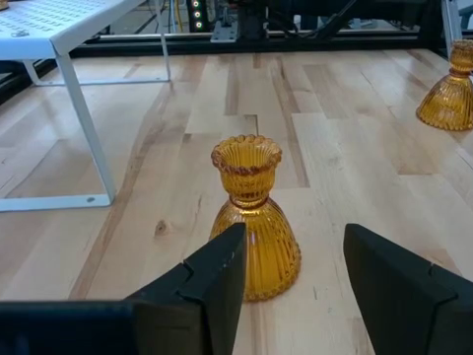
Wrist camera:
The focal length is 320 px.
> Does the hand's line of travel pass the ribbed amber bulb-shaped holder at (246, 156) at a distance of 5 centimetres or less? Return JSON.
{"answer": true}
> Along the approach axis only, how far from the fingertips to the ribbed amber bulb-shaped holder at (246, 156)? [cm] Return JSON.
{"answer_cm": 7.7}
